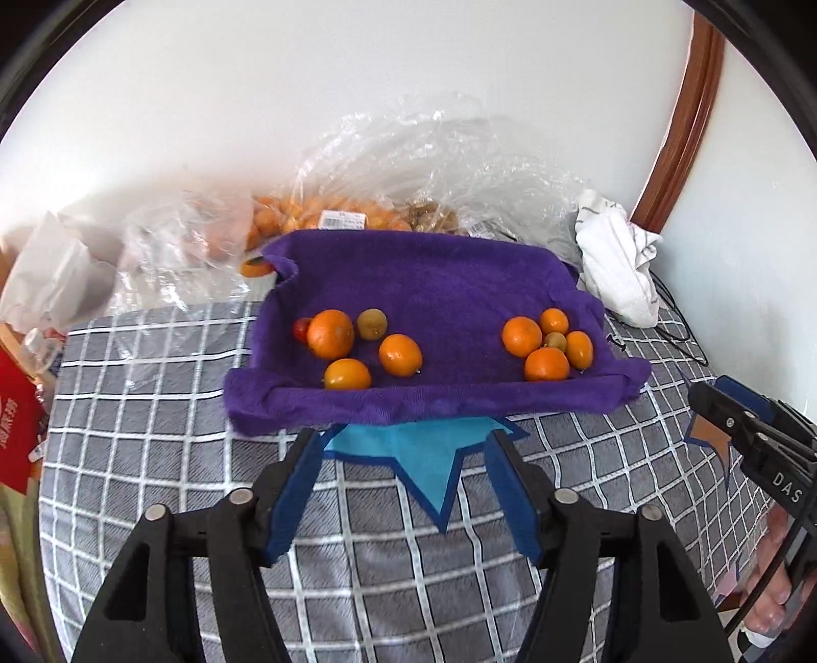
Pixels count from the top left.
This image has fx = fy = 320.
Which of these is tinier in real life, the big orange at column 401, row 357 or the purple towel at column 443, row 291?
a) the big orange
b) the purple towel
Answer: a
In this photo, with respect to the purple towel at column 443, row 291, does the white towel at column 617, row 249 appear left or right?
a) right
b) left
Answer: a
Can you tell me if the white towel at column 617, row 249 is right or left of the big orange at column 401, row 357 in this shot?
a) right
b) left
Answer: a
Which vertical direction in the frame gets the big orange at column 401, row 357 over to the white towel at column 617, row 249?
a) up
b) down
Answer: a
